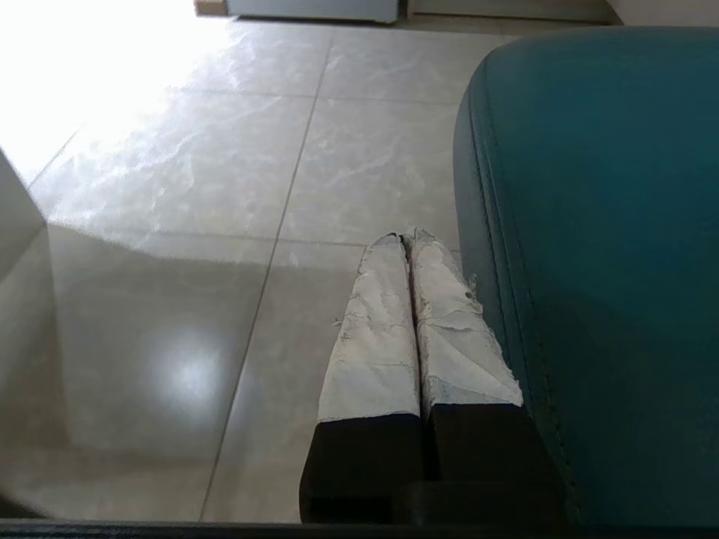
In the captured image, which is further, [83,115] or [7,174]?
[83,115]

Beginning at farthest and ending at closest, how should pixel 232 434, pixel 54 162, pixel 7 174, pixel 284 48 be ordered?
pixel 284 48 > pixel 54 162 > pixel 7 174 > pixel 232 434

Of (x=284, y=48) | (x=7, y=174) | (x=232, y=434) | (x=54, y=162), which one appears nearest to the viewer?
(x=232, y=434)

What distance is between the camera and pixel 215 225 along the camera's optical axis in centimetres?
104.4

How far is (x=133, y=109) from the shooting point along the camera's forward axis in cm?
136.5

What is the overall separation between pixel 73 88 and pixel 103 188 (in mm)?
539

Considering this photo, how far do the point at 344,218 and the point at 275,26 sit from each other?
107.1cm

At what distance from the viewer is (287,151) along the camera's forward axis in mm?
1233

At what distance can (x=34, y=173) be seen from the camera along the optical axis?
3.810 feet

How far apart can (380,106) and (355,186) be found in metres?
0.370

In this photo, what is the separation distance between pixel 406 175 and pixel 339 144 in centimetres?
20.9

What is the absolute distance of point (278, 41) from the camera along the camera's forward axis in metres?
1.669

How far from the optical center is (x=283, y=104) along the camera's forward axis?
54.61 inches

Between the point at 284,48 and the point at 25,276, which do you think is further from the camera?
the point at 284,48

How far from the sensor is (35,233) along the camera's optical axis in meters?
1.016

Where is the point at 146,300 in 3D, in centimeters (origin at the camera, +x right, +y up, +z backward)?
(-39.7, -5.7, -90.0)

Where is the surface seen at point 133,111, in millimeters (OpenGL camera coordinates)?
(-631, 442, -1353)

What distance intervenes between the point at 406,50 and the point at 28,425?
1483 millimetres

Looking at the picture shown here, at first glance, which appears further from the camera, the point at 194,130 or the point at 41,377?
the point at 194,130

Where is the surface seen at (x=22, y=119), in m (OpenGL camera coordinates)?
(-0.925, 0.413, -1.323)

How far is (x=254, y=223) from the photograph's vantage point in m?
1.049

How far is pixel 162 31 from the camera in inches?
68.02

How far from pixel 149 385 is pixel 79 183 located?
61.6cm
